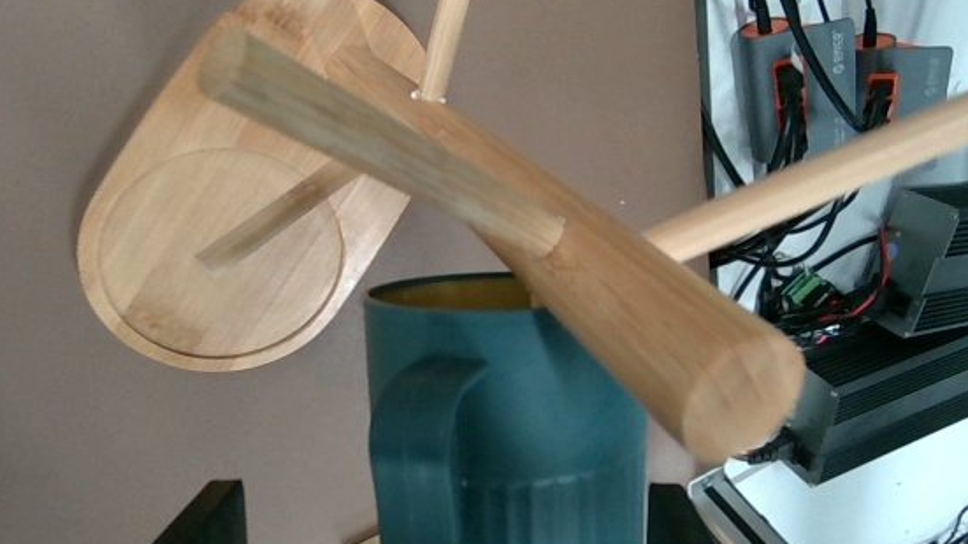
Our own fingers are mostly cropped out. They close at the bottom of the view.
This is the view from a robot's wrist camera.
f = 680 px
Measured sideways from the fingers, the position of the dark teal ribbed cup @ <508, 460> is 15 millimeters to the right.
